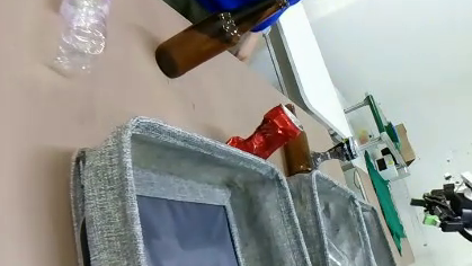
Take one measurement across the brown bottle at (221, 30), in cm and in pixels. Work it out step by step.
True span ≈ 5.0 cm
Opposite edges: (212, 14), (231, 47)
Span in pixels = sqrt((231 - 212)^2 + (47 - 14)^2) = 38 px
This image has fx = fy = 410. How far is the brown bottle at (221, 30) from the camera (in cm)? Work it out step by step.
Distance from the camera = focal length * true span / span in pixels = 410 * 5.0 / 38 = 53.9 cm
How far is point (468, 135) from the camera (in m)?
3.484
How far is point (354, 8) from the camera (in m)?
2.315
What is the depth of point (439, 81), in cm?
356.4
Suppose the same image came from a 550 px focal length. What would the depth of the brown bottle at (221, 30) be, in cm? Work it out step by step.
Distance from the camera = focal length * true span / span in pixels = 550 * 5.0 / 38 = 72.4 cm
